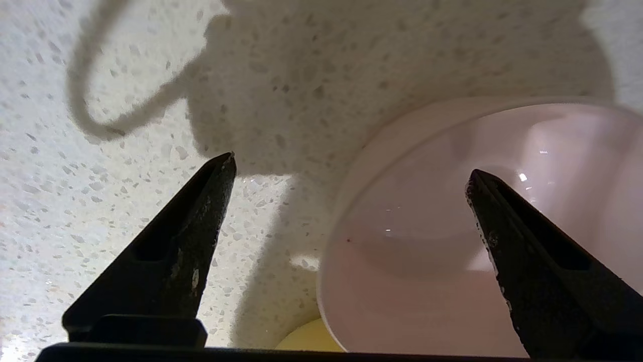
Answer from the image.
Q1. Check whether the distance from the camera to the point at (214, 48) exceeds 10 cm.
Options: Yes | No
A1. Yes

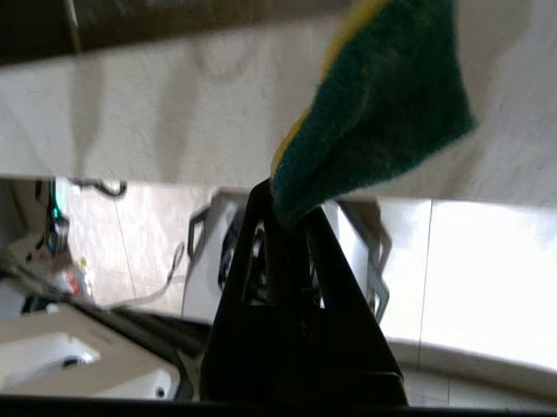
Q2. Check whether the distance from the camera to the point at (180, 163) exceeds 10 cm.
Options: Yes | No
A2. Yes

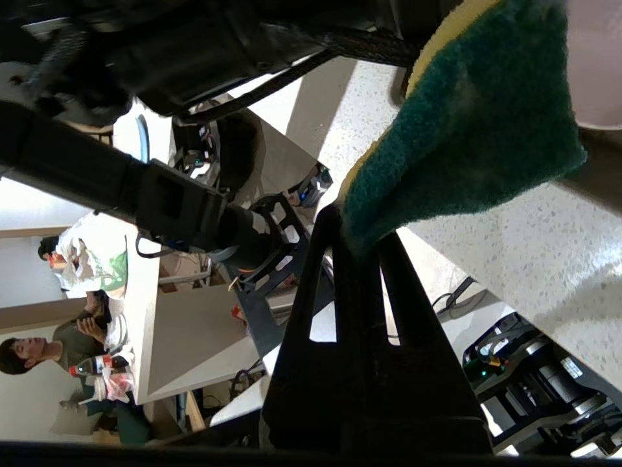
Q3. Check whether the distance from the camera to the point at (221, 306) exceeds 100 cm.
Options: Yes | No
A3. Yes

